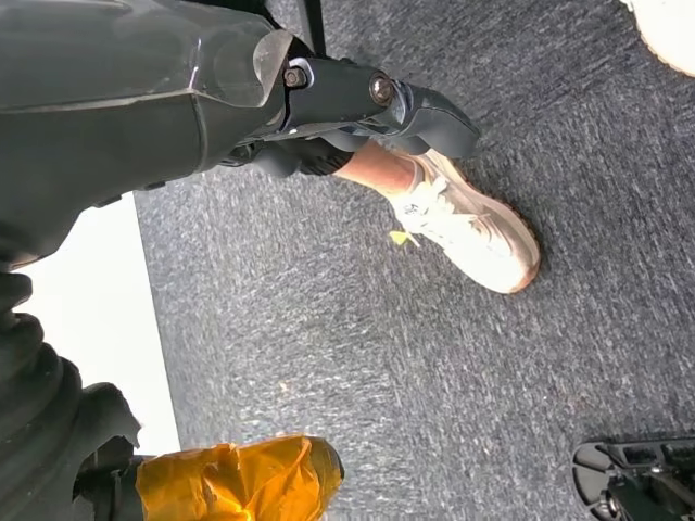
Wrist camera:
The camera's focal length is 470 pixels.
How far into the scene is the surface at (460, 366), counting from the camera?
64.2 cm
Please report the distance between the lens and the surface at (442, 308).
66.1 cm
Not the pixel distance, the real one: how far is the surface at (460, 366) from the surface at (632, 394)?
20.7 cm
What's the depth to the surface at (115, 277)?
123.5 cm
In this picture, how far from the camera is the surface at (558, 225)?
54.8 cm
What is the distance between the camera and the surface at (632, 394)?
50.3 cm
